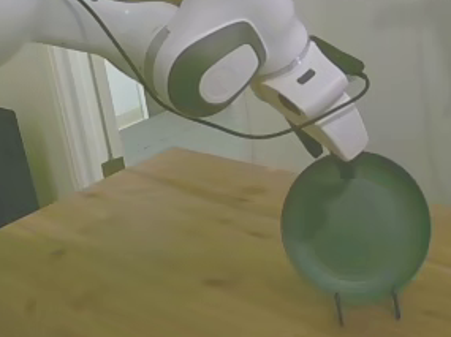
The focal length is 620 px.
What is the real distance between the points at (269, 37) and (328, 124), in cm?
11.3
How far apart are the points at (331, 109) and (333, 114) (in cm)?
0.5
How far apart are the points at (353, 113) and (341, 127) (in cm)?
2.1
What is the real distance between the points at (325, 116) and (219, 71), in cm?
13.4
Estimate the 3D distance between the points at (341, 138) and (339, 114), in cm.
2.7
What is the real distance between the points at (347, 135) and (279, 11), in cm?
15.5
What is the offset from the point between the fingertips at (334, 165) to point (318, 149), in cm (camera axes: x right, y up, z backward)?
-1.9, 1.9, -2.1
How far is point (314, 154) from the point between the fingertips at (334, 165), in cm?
3.5
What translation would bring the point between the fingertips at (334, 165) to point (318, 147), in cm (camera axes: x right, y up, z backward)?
-1.9, 2.1, -2.0
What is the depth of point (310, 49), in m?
0.685
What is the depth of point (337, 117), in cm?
66.5
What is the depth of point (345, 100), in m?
0.669
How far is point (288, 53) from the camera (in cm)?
66.1
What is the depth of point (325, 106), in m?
0.655
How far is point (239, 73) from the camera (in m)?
0.612
